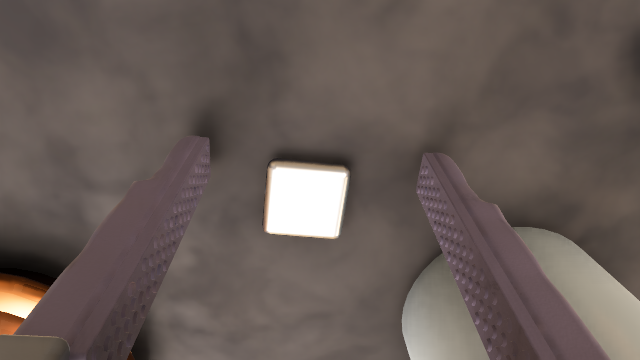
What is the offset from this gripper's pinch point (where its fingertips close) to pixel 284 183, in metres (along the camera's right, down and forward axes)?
(-0.012, 0.007, 0.003)

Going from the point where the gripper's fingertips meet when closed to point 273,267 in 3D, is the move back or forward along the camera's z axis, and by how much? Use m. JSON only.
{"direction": "forward", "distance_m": 0.028}

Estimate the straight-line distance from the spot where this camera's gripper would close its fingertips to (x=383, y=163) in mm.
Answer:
30

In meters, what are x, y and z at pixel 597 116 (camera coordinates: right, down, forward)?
(0.112, -0.026, 0.175)

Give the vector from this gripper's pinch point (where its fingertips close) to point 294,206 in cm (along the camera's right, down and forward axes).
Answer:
(-0.9, 1.7, 0.7)

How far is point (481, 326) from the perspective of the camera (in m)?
0.105

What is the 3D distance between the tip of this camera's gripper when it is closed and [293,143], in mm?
13

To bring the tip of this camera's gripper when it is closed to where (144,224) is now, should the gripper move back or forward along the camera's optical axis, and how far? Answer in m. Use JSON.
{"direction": "back", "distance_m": 0.060}

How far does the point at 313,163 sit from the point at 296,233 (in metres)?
0.031

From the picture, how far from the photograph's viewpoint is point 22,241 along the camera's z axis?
184mm

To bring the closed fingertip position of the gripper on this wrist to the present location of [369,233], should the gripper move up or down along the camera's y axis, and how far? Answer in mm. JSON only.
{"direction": "down", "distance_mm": 30}

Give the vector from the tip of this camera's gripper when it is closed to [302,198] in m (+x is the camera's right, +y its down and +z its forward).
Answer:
(-0.005, 0.013, 0.006)

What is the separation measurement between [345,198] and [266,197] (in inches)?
1.26

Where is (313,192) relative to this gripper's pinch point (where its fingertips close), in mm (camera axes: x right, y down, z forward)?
(-1, 11, 5)

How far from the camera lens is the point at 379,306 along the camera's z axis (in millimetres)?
208

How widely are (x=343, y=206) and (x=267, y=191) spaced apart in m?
0.032

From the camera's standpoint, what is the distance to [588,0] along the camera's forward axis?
15.7cm

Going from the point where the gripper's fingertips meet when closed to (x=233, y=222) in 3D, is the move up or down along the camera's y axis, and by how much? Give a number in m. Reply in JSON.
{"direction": "down", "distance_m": 0.024}

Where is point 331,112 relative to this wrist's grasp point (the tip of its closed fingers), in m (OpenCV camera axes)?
(0.006, -0.020, 0.001)

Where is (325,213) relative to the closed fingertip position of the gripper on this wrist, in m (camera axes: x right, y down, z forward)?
(0.004, 0.020, 0.009)
